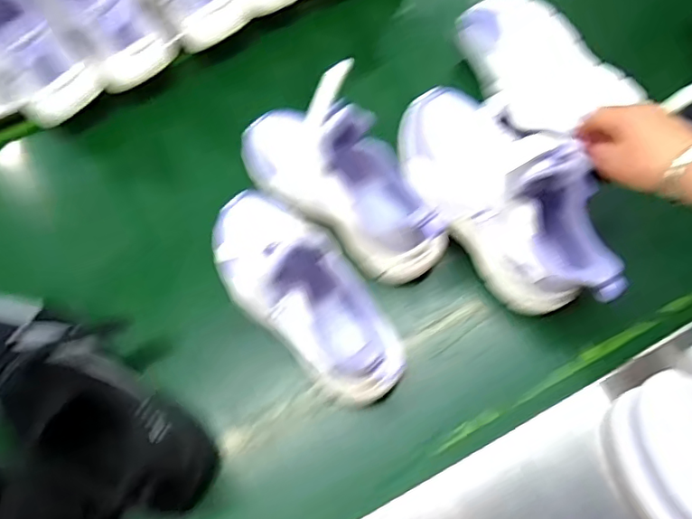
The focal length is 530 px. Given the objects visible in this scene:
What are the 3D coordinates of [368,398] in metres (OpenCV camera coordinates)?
(0.020, 0.126, 0.486)

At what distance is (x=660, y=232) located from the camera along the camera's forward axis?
636mm

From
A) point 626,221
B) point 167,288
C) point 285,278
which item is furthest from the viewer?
point 626,221

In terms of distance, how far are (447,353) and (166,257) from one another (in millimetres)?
308

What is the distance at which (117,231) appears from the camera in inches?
22.91

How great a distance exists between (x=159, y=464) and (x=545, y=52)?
0.529 metres

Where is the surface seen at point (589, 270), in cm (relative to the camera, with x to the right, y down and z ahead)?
(20.4, 0.9, 44.7)

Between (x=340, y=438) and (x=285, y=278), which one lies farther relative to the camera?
(x=340, y=438)

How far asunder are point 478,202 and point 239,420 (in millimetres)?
300

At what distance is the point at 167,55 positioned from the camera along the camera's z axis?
0.620 meters

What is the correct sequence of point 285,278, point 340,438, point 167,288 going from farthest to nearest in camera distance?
point 167,288 → point 340,438 → point 285,278

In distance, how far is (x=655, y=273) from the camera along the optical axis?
2.164 ft

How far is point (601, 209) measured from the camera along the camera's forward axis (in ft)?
2.223

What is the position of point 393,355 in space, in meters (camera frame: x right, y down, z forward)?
(0.043, 0.087, 0.484)

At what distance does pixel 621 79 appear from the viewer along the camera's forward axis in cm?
51.6

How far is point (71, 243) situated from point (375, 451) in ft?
1.268

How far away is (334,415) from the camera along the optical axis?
49.5 centimetres

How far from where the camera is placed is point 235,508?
0.468 meters

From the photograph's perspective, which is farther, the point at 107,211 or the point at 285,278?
the point at 107,211

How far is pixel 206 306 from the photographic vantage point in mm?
547

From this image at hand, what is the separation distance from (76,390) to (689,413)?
47.6 centimetres

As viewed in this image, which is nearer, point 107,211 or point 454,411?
point 454,411

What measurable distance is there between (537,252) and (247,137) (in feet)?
1.041
